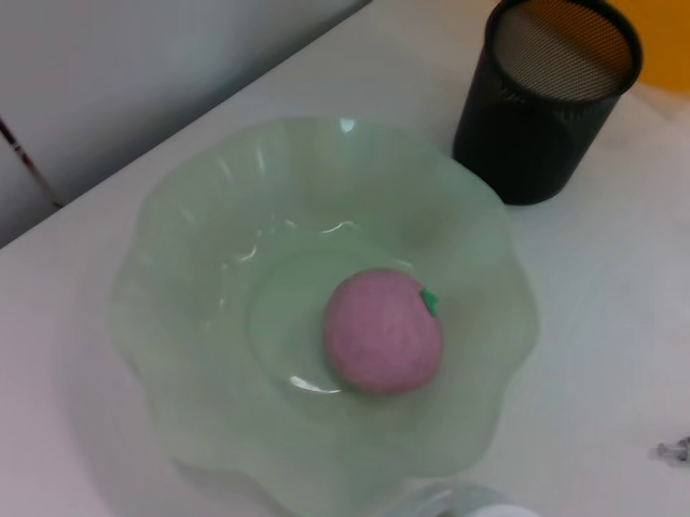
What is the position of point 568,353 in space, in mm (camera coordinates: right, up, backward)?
(133, -54, -382)

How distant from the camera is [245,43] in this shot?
45.3cm

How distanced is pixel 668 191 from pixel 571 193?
6.3 centimetres

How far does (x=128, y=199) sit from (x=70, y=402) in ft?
0.430

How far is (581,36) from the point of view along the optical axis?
15.01 inches

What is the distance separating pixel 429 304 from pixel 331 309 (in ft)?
0.169

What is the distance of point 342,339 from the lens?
33.5 centimetres

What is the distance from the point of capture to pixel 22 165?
0.402m

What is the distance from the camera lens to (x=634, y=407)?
1.213 ft

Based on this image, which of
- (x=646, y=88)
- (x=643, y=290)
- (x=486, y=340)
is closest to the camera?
(x=486, y=340)

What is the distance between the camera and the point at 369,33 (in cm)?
48.5

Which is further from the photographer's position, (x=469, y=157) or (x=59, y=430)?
(x=469, y=157)

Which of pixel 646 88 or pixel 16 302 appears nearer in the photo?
pixel 16 302

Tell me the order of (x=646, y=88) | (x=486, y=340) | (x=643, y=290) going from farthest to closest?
(x=646, y=88), (x=643, y=290), (x=486, y=340)

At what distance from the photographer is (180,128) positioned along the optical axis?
47.1 centimetres

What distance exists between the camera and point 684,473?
355 millimetres

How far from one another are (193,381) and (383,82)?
0.247 metres

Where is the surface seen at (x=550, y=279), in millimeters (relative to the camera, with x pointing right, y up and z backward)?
(130, -11, -403)

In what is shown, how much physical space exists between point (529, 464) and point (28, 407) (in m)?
0.275

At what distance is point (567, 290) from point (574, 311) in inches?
0.55

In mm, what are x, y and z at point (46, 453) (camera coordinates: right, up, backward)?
(-155, -103, -354)

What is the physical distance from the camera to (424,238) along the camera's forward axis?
0.395 meters

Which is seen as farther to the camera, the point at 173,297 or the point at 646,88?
the point at 646,88
